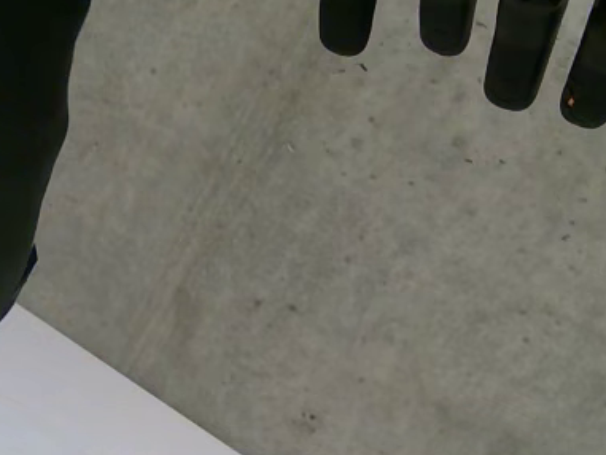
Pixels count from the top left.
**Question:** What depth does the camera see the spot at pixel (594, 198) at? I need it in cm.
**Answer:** Roughly 59.9 cm from the viewpoint.

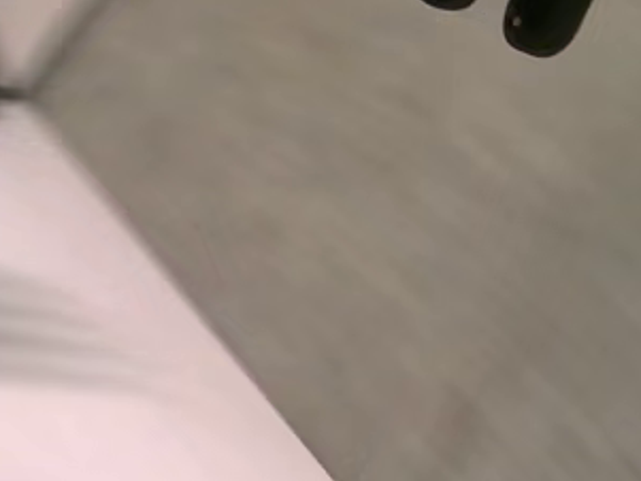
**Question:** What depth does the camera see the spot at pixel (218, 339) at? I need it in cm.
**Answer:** Roughly 74.7 cm from the viewpoint.

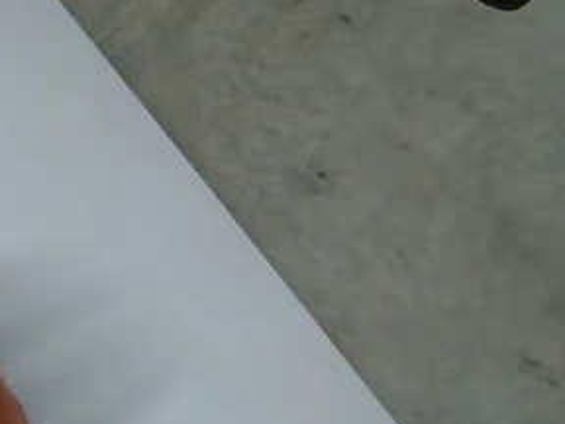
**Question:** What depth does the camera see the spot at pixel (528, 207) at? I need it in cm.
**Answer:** Roughly 56.7 cm from the viewpoint.

